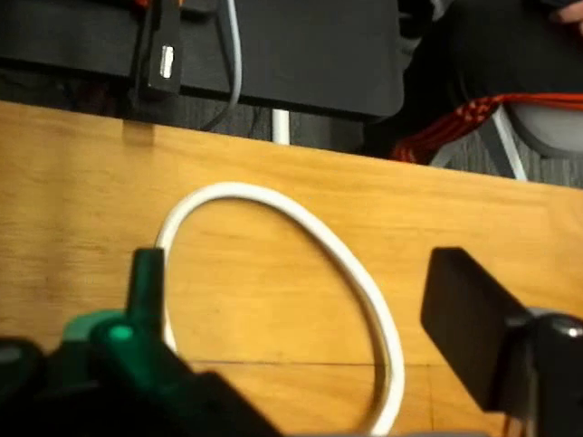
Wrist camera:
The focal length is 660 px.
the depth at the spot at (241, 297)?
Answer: 40.9 cm.
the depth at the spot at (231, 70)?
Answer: 43.3 cm.
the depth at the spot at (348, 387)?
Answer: 43.3 cm.
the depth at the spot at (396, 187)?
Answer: 48.8 cm.
